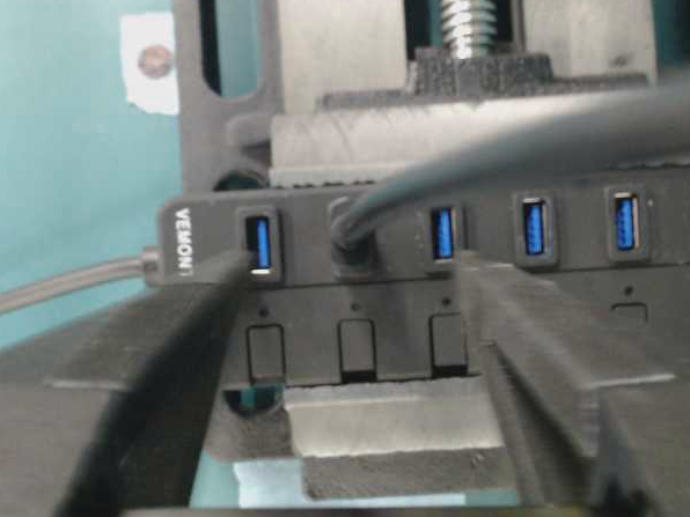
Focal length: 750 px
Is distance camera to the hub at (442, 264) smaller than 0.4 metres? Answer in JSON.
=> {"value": true}
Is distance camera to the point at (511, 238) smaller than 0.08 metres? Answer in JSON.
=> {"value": false}
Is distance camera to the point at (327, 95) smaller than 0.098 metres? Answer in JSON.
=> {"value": false}
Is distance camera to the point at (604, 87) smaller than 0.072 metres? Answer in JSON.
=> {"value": false}
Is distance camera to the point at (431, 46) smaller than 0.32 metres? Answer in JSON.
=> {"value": true}
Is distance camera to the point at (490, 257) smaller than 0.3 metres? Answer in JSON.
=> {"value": true}
